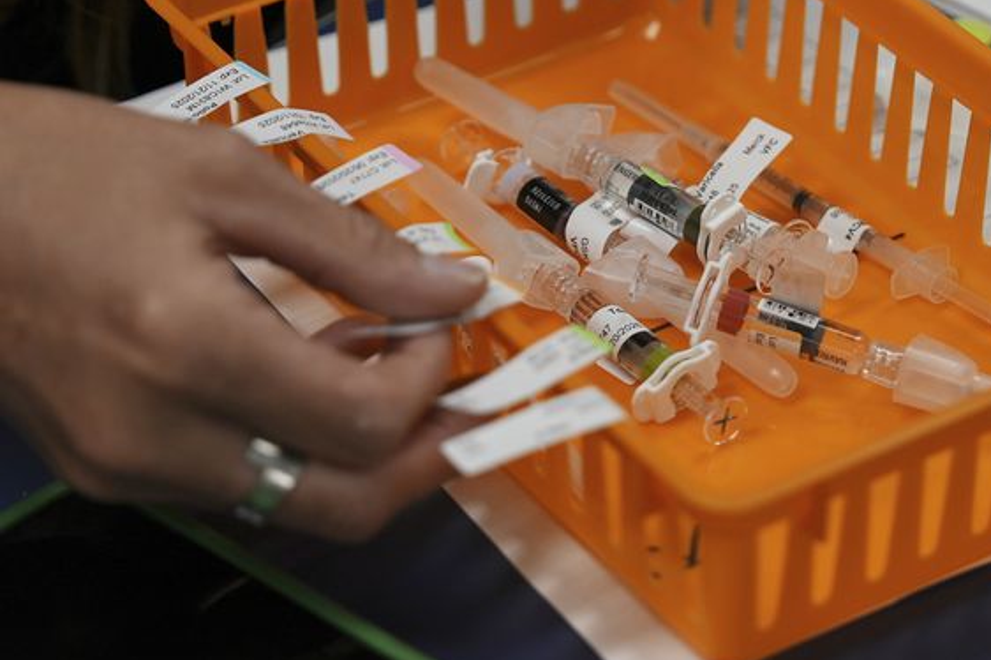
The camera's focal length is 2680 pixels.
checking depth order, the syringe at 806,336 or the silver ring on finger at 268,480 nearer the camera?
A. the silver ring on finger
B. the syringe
A
